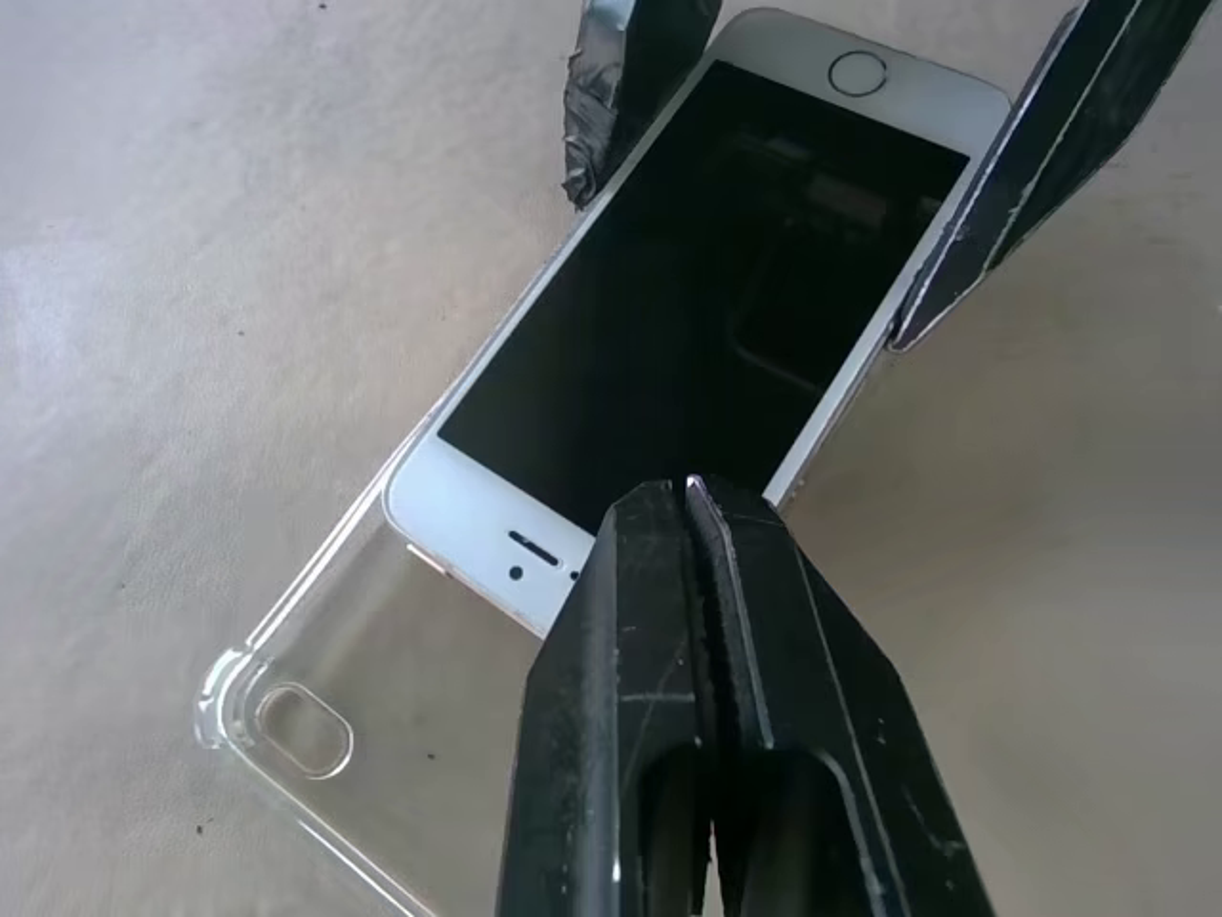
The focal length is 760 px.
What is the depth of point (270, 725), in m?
0.123
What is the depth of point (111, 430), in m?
0.142
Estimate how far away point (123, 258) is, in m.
0.156
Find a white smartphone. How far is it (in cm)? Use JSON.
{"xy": [697, 333], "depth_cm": 12.6}
